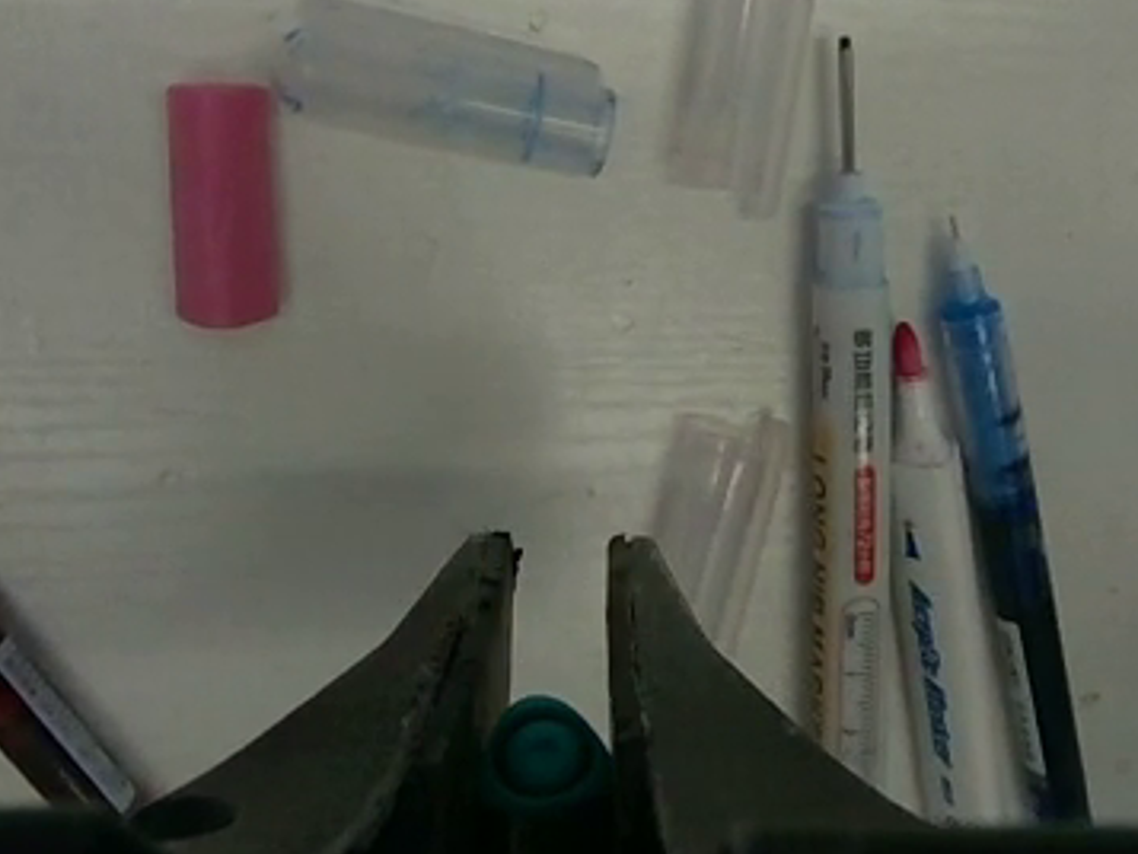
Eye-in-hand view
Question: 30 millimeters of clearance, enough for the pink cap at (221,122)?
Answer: yes

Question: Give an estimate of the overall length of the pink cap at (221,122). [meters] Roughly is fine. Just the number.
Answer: 0.03

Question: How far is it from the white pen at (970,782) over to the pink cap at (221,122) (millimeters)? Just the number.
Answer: 151

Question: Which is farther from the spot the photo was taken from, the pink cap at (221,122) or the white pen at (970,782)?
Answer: white pen

